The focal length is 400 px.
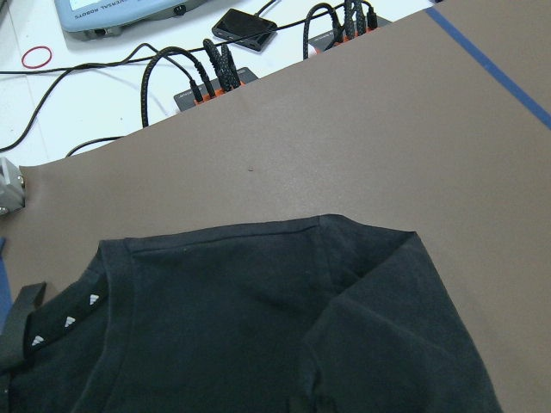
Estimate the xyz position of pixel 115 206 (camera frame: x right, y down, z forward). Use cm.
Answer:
(-11.6, 0.1, 28.7)

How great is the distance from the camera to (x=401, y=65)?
333 mm

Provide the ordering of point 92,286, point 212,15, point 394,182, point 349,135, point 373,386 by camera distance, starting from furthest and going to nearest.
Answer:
point 212,15, point 349,135, point 394,182, point 92,286, point 373,386

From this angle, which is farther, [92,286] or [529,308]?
[92,286]

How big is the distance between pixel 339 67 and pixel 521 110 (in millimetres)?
145

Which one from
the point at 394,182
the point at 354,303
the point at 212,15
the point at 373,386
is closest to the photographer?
the point at 373,386

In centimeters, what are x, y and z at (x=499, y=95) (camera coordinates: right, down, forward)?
(17.4, -8.6, 31.1)

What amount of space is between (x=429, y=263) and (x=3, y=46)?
0.61 metres

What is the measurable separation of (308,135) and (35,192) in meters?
0.20

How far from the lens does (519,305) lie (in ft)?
0.77

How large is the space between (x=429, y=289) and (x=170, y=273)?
159 millimetres

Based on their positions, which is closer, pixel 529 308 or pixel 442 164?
pixel 529 308

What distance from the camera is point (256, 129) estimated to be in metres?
0.31

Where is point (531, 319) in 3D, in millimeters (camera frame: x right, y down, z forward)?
(149, 67, 232)

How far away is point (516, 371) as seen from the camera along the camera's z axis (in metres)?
0.22

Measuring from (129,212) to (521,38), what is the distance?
1.151 ft

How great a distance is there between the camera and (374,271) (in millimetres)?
243

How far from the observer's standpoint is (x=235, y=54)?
19.57 inches

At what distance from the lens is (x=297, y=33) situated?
0.51 meters

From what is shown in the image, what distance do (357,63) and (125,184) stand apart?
213 millimetres

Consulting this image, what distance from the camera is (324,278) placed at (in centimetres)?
24.6

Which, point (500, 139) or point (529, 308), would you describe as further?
point (500, 139)

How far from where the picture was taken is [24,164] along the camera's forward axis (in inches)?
17.53
